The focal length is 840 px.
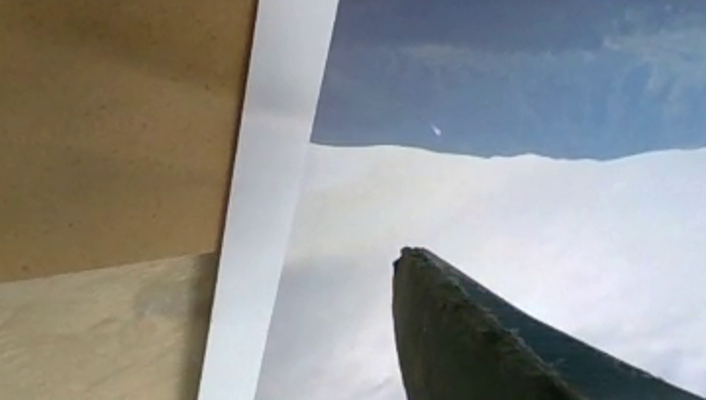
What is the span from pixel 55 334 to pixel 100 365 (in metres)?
0.018

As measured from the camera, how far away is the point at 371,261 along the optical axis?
0.217 m

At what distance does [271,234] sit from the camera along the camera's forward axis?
194 millimetres

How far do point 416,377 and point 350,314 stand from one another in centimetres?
9.4

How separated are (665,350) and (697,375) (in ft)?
0.087

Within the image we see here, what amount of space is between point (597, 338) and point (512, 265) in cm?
6.1

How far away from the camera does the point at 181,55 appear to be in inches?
5.94

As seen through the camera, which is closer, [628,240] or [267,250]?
[267,250]

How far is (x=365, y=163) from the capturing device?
192 millimetres

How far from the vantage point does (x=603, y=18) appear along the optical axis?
0.637 ft

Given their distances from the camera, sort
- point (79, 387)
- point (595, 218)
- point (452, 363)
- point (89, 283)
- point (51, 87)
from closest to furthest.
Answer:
point (452, 363)
point (51, 87)
point (89, 283)
point (79, 387)
point (595, 218)

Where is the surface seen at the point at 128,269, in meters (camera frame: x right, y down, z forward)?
(-0.050, 0.015, 0.184)

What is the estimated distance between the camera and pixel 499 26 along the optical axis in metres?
0.181

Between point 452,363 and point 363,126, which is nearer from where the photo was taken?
point 452,363

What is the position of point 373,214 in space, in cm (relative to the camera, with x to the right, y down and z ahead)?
(0.4, 0.3, 20.5)

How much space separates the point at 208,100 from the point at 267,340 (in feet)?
0.267

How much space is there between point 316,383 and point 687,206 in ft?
0.387

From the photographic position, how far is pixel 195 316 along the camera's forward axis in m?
0.203

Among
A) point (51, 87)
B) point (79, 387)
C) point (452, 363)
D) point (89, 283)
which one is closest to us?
point (452, 363)

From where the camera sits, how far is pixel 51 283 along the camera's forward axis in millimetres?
177

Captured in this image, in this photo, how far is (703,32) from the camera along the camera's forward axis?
0.701 feet

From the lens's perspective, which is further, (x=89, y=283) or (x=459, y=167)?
(x=459, y=167)

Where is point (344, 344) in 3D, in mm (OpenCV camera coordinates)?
(-4, 39, 237)
